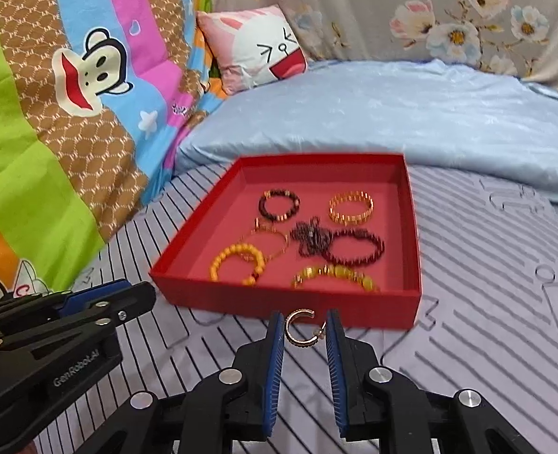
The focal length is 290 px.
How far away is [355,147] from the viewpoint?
448 millimetres

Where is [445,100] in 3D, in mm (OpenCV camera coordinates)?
(398, -321, 584)

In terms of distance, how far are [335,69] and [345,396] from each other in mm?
1107

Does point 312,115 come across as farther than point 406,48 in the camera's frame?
No

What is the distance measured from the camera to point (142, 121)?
0.50 metres

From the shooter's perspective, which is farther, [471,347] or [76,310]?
[471,347]

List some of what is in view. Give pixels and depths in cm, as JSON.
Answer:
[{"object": "pink pillow", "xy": [256, 44], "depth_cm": 85.7}]

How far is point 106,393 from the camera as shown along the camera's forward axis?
0.21 meters

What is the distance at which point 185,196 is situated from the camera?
1.574 feet

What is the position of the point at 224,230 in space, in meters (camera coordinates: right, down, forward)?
(-0.070, 0.003, 0.373)

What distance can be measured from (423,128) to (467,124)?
108 millimetres

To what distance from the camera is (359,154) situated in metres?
0.38

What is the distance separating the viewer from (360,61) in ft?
3.33

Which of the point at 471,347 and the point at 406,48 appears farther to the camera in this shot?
the point at 406,48

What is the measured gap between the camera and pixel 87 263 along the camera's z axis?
1.270 ft

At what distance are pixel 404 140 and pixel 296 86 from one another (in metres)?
0.53

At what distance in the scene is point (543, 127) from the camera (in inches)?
17.48

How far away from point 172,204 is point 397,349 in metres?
0.40
